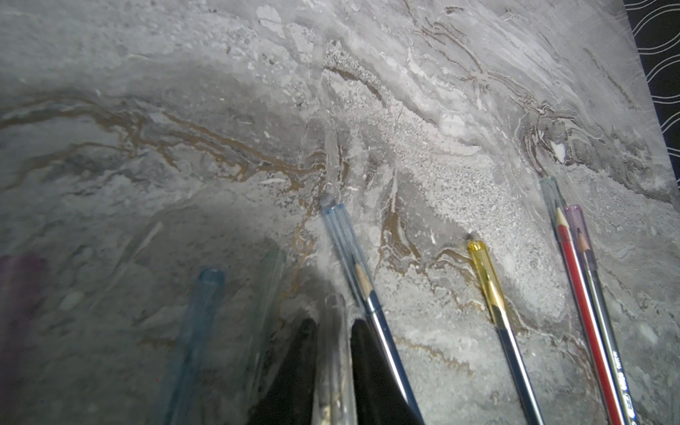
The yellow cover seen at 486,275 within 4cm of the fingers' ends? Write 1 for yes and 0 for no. 0
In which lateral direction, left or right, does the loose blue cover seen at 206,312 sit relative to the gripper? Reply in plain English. To center on the loose blue cover seen at 206,312, the arm must translate left.
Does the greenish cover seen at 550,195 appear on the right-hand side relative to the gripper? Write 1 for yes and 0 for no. 1
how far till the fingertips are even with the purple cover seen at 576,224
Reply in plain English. Moving straight along its axis, the tool tip reaches the level of the purple cover seen at 576,224 after 9.2cm.
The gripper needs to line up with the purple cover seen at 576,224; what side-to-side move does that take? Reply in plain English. Measured sideways from the fingers, the position of the purple cover seen at 576,224 is 18.5cm to the right.
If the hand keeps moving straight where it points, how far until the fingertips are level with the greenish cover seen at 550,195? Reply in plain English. The gripper's remaining advance to be level with the greenish cover seen at 550,195 is 10.4cm.
